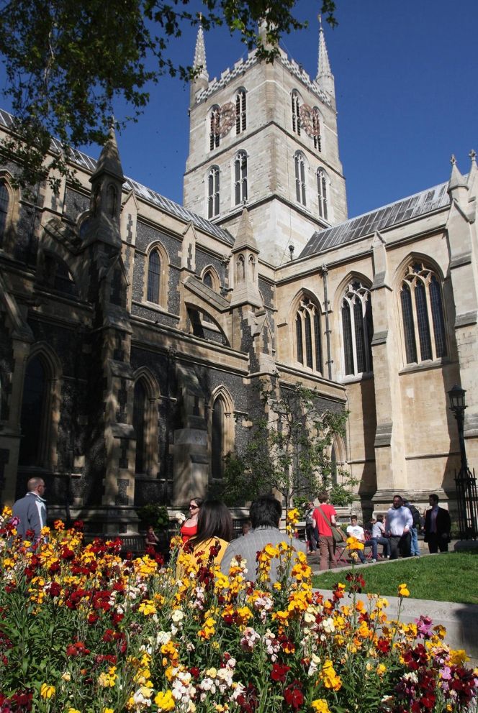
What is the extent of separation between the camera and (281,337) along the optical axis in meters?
28.7

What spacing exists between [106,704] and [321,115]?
42.4m

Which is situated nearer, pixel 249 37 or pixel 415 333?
pixel 249 37

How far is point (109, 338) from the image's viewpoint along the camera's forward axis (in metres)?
13.9

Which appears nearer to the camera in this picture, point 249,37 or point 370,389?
point 249,37

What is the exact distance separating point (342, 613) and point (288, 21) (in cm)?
1007

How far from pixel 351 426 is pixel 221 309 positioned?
832 cm

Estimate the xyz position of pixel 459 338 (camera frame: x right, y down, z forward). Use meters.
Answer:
(8.31, -0.69, 20.80)

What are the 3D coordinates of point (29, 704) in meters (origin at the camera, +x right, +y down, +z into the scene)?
(-1.03, 1.70, 2.70)

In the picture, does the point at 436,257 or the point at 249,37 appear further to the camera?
the point at 436,257

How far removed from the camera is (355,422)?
24.4 meters

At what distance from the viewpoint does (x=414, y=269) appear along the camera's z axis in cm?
2414

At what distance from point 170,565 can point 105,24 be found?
9.44 meters

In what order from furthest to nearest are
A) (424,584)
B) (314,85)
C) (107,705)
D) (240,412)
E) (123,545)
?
(314,85)
(240,412)
(123,545)
(424,584)
(107,705)

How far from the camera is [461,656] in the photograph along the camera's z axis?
2471 mm

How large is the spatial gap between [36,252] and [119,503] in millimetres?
9069

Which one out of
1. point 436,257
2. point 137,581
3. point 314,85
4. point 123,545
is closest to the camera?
point 137,581

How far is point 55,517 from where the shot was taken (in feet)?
41.1

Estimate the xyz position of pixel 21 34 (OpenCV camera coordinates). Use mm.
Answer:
(-4205, -6234, 10656)

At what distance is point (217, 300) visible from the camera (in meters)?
21.1

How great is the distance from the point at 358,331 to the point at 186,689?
80.2 feet

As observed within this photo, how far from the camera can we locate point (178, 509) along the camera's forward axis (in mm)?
14867

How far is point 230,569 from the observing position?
133 inches
